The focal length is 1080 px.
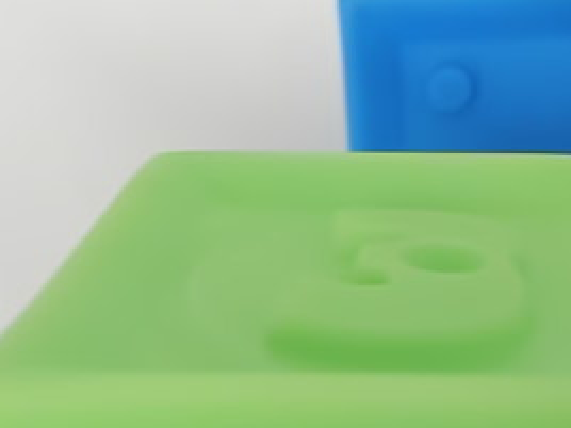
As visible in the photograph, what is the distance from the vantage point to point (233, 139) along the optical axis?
0.233m

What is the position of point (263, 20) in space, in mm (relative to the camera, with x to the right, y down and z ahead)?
(-5, -40, 226)

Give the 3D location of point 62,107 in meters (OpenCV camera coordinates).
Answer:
(-0.047, -0.023, 0.237)

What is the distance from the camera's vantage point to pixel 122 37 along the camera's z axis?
0.231 m

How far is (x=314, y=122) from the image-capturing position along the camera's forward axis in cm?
23.0

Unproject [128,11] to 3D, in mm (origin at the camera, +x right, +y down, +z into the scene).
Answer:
(-32, -42, 230)

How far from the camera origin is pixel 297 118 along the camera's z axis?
23.0 cm

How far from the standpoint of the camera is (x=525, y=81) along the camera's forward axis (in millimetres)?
173

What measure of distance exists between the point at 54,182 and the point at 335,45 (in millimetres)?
68

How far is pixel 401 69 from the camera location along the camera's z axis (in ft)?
0.576

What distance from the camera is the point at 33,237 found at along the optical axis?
24.5cm

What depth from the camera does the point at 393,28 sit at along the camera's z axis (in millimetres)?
174

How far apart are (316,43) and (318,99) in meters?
0.012

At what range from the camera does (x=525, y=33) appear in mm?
171
